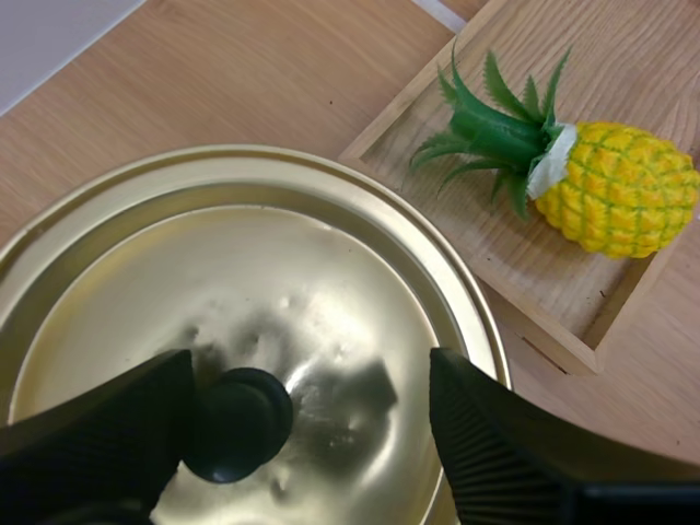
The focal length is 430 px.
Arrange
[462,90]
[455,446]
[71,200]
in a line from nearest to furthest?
1. [455,446]
2. [71,200]
3. [462,90]

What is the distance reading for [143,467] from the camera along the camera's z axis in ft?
0.297

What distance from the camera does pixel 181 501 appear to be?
124 mm

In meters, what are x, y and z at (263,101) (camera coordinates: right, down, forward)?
(-0.052, -0.087, 0.232)

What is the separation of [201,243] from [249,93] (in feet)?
0.413

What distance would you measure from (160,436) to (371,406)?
0.064 metres

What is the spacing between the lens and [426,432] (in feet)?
0.444

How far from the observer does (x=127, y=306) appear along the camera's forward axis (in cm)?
13.5

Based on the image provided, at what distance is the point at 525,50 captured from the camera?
9.80 inches

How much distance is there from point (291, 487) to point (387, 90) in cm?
20.6

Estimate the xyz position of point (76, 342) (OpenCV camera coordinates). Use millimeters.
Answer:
(-87, 26, 131)

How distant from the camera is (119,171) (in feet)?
0.457

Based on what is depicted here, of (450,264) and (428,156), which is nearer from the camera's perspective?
(450,264)

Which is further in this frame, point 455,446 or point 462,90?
point 462,90

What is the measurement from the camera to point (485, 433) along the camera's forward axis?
0.256ft

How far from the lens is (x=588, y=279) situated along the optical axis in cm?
22.4
